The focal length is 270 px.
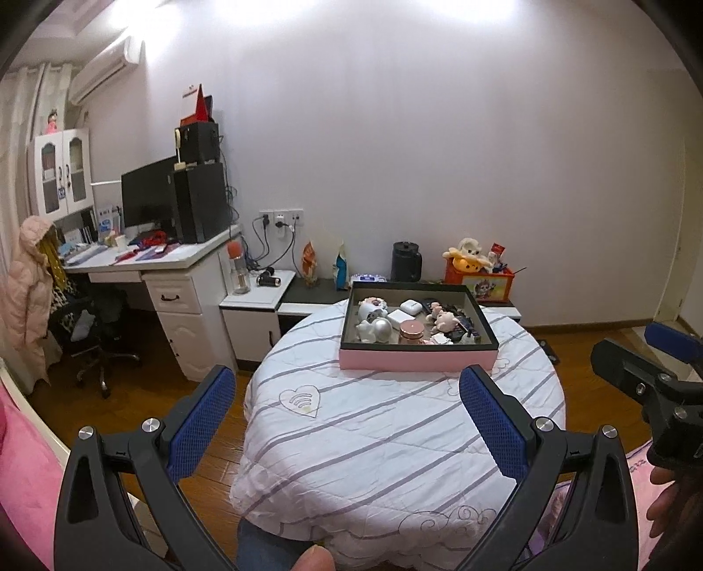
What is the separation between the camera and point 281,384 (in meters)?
0.42

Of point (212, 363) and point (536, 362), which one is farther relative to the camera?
point (212, 363)

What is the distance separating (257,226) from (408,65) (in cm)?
120.1

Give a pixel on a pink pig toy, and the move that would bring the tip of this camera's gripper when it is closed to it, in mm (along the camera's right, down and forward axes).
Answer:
(445, 319), offset (196, 26, 369)

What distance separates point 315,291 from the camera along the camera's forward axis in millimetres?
1381

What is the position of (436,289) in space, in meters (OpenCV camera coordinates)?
(0.220, 0.001, 0.625)

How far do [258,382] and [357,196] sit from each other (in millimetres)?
1109

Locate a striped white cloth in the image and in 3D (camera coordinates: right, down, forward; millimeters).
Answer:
(396,431), at (72, 201, 340)

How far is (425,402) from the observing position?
38.5 centimetres

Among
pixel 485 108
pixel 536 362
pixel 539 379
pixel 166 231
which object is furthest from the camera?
pixel 166 231

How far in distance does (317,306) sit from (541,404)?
3.391ft

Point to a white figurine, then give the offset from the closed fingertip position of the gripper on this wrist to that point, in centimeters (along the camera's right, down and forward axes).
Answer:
(366, 330), offset (3.9, 4.2, 36.0)

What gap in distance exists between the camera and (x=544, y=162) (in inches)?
43.11

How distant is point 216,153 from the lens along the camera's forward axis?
115.4 cm

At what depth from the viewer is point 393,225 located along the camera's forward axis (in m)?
1.37

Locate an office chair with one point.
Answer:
[95, 334]

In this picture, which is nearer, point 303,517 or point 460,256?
point 303,517

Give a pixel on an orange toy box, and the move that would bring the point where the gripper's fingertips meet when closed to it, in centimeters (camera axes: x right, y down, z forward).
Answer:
(479, 281), offset (65.4, -6.9, 107.0)

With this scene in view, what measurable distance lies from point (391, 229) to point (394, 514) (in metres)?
1.30

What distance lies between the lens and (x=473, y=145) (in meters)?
1.13

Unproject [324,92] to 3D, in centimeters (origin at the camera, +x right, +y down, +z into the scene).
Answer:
(-10.1, -97.9, 109.0)

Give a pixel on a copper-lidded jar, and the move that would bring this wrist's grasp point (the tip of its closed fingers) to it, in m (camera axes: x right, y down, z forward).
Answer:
(411, 330), offset (0.118, 0.040, 0.335)

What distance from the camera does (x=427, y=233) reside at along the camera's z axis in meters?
1.37
